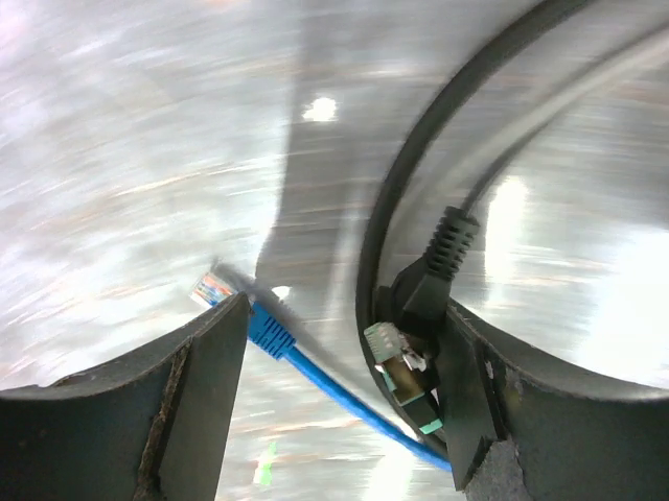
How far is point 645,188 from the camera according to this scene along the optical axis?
12.7cm

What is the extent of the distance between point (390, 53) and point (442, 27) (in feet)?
0.054

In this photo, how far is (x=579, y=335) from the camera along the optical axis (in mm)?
149

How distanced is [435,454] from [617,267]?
0.344 feet

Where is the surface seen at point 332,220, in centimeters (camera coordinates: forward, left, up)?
(14.6, 0.3, 1.1)

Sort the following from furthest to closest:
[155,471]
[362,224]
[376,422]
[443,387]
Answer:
[376,422], [362,224], [443,387], [155,471]

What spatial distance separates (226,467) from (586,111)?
218 mm

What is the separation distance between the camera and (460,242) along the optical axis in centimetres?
12.7

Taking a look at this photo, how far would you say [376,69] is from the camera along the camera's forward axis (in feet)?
0.411

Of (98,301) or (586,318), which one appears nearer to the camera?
(586,318)

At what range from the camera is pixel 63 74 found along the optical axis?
5.54 inches

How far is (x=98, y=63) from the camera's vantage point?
137 millimetres

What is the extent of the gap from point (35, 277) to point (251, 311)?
10.2 centimetres

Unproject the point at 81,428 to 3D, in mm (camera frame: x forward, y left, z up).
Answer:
(56, 36, -24)

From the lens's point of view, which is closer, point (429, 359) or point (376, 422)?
point (429, 359)

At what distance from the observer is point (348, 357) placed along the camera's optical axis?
169 mm

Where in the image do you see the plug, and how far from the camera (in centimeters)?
[214,285], 16.5 centimeters

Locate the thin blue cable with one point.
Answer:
[345,397]

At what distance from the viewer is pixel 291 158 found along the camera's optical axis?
0.459ft
